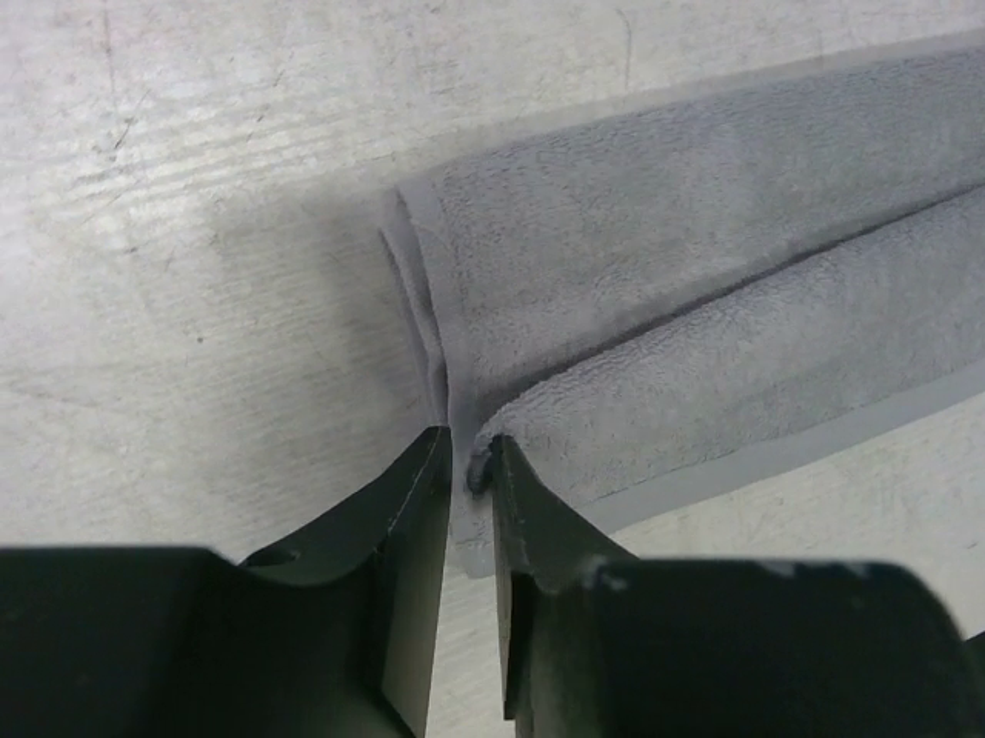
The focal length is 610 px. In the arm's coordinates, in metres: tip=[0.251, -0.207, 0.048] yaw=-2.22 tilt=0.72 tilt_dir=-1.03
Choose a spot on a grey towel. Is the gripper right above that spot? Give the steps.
Grey towel: at (587, 245)
Spot straight below the gripper: (449, 421)
Offset right in the picture ~ 0.037 m
Offset up in the picture ~ 0.048 m
Picture right, in the arm's axes = (cos(yaw), sin(yaw)) = (cos(-2.22), sin(-2.22)) = (-0.605, -0.797)
Picture up, in the arm's axes = (-sin(yaw), cos(yaw)) = (0.797, -0.605)
Move = offset right * picture right + offset up * picture up = 0.037 * (-0.605, -0.797) + 0.048 * (0.797, -0.605) = (0.016, -0.059) m
Goal = tip + move = (0.251, -0.207) + (0.016, -0.059) = (0.267, -0.266) m
Distance to move = sqrt(0.016**2 + (-0.059)**2) = 0.061 m
Lined up (within 0.02 m)? 0.061 >= 0.02, so no
